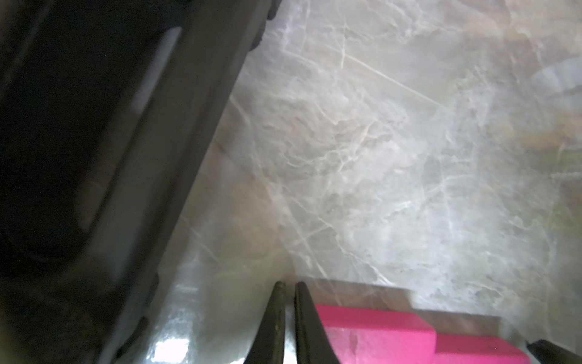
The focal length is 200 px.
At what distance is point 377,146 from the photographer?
0.11 metres

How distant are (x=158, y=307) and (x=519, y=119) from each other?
0.741 ft

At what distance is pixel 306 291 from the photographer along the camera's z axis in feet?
0.28

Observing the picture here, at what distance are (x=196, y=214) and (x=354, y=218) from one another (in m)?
0.08

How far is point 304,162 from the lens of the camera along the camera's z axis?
4.06 inches

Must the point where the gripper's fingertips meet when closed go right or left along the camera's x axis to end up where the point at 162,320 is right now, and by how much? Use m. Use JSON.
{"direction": "left", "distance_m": 0.056}

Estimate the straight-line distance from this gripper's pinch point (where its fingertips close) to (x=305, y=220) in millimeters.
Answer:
33

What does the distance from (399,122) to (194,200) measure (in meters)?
0.11

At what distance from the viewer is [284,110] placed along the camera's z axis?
0.10m

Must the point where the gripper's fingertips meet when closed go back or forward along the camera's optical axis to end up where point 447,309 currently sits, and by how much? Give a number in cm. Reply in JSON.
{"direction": "forward", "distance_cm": 2.0}

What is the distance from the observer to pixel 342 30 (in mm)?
110

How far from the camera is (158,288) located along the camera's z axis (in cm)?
8.9

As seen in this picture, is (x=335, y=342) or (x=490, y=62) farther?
(x=490, y=62)

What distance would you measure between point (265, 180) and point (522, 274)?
167 millimetres

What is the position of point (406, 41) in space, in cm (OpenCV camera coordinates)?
(6.7, -7.4, 11.7)

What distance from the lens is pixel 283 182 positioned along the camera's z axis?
0.10m

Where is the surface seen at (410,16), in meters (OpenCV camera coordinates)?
(0.070, -0.089, 0.118)

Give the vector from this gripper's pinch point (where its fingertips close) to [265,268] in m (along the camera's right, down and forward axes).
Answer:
(-0.012, -0.011, 0.002)

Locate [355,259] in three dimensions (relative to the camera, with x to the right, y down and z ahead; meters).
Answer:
(0.034, 0.039, 0.106)

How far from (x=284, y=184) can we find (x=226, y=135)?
1.38 inches

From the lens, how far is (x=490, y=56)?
0.13m

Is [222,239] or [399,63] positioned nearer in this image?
[222,239]

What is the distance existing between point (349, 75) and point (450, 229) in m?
0.10

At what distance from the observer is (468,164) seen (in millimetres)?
121

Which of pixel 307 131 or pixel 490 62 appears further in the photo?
pixel 490 62
